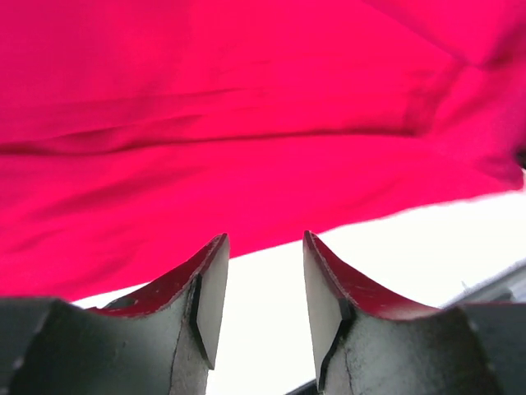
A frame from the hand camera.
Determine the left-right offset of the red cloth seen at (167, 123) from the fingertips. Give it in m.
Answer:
left: 0.060 metres
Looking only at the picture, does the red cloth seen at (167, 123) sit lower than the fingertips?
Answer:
no
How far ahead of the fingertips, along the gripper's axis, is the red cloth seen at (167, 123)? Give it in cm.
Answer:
8.2 centimetres
